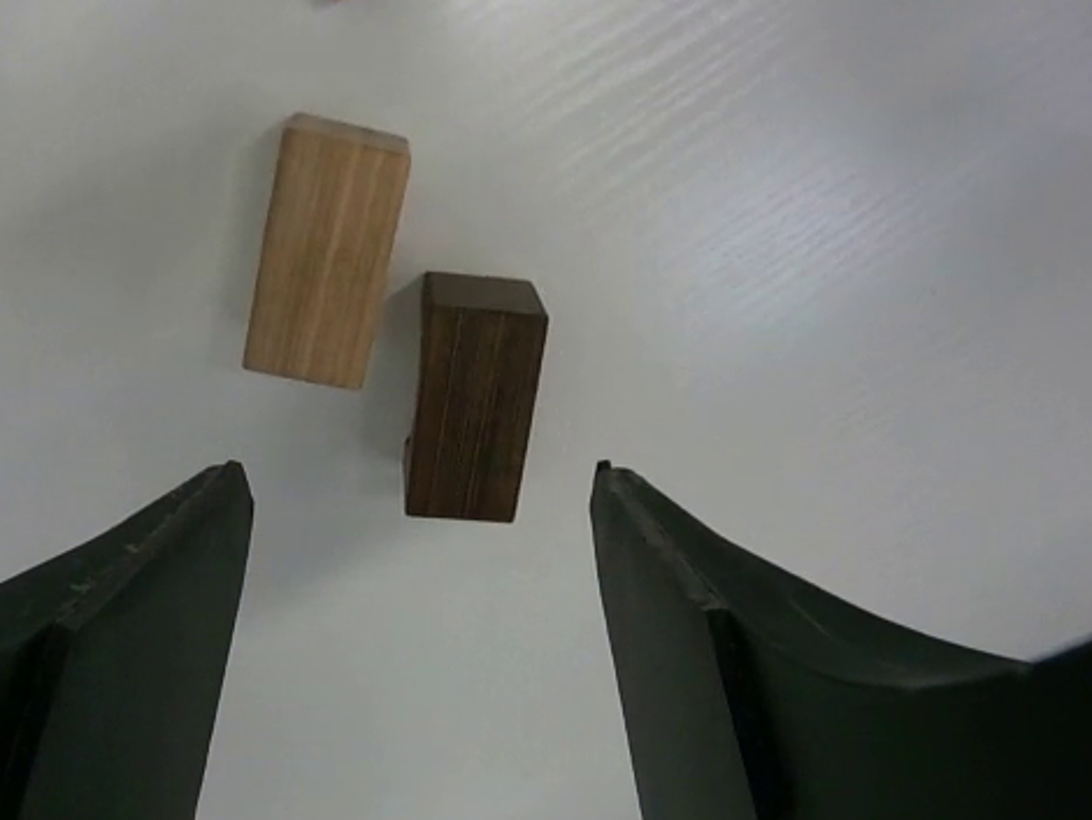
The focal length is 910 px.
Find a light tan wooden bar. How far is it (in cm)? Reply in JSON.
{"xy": [326, 249], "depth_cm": 21.2}
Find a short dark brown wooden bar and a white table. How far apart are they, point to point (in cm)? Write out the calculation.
Short dark brown wooden bar: at (477, 396), depth ~ 22.9 cm
White table: at (867, 161), depth ~ 24.2 cm
Difference across the image ~ 12.2 cm
Depth difference = 24.2 - 22.9 = 1.3 cm
Distance = sqrt(difference across the image**2 + depth difference**2) = sqrt(12.2**2 + 1.3**2) = 12.3 cm
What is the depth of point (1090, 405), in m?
0.276
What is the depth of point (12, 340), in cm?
24.4
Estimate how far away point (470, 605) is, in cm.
28.8
